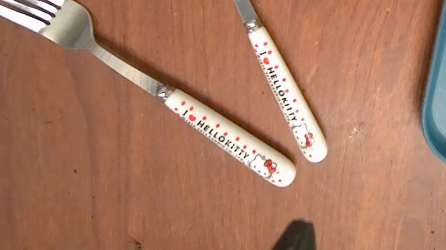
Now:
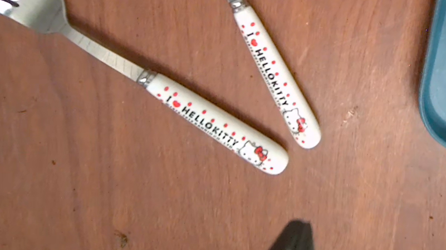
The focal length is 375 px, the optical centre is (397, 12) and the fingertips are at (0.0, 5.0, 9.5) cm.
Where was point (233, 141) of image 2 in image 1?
[244, 153]
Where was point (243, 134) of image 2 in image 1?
[254, 148]
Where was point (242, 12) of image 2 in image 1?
[256, 32]
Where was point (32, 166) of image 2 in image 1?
[55, 174]
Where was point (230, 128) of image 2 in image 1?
[241, 141]
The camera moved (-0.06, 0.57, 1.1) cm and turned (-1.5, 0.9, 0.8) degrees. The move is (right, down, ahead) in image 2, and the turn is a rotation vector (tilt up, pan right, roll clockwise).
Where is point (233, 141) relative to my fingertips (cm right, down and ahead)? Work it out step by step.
Same point in image 1: (244, 153)
Lens distortion: small
With the camera's turn undone = (244, 153) rotated by (1.5, -0.9, -0.8) degrees = (240, 145)
Disparity in x = 240 − 233 = 7 px, too small to triangulate
Depth ≈ 19.8 cm
Right of the camera ≈ -8.7 cm
Down from the camera ≈ 6.4 cm
From the fingertips = (right, down, depth) − fingertips = (-8.7, 6.4, 19.8) − (0.0, 5.0, 9.5) = (-8.7, 1.4, 10.3) cm
Between the fingers? no
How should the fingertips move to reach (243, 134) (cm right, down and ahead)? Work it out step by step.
Same point in image 1: (254, 148)
Lens distortion: small
With the camera's turn undone = (254, 148) rotated by (1.5, -0.9, -0.8) degrees = (250, 140)
Disparity in x = 250 − 243 = 7 px, too small to triangulate
Depth ≈ 19.9 cm
Right of the camera ≈ -8.2 cm
Down from the camera ≈ 6.1 cm
From the fingertips = (right, down, depth) − fingertips = (-8.2, 6.1, 19.9) − (0.0, 5.0, 9.5) = (-8.2, 1.1, 10.4) cm
Between the fingers? no
